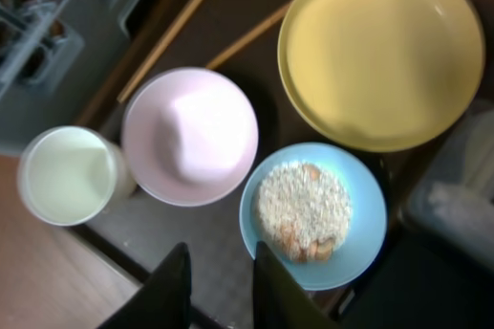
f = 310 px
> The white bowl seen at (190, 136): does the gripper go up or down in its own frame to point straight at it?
down
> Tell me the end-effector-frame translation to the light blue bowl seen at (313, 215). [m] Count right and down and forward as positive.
(0.090, 0.102, 0.171)
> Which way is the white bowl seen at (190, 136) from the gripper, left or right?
left
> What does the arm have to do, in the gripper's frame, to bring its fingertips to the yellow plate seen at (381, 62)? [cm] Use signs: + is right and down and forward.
(16.2, -2.8, 24.7)
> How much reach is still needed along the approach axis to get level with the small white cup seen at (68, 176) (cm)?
16.3
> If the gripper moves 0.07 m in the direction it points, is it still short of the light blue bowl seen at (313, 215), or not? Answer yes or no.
Yes.
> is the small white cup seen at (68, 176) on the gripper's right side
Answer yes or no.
No.
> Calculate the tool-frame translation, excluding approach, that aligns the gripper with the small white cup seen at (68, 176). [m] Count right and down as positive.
(-0.130, 0.056)
